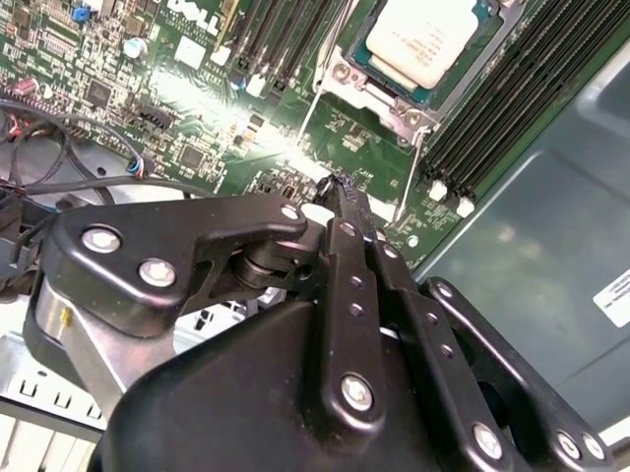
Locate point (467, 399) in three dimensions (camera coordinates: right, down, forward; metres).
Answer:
(0.030, 0.032, 0.075)

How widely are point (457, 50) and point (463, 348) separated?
0.149m

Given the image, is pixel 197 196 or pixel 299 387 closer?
pixel 299 387

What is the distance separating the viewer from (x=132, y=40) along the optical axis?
0.638 ft

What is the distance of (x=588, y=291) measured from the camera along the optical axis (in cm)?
15.3

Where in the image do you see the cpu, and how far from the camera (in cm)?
(423, 33), 18.8 cm

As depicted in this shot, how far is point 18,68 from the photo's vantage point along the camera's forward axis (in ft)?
0.682

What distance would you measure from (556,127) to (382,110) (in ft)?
0.321

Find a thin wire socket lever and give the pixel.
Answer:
[409,181]

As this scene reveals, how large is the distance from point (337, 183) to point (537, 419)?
4.34 inches

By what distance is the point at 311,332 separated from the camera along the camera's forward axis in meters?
0.083

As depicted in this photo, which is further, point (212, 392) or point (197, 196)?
point (197, 196)

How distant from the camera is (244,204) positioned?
0.366 ft

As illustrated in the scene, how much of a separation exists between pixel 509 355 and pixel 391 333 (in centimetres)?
3.7

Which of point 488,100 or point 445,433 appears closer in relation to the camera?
point 445,433

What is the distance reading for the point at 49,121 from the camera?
8.50 inches

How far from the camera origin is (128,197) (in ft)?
0.860

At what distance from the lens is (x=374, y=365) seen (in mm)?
72

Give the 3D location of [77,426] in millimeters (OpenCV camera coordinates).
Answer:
(-141, 116, 230)
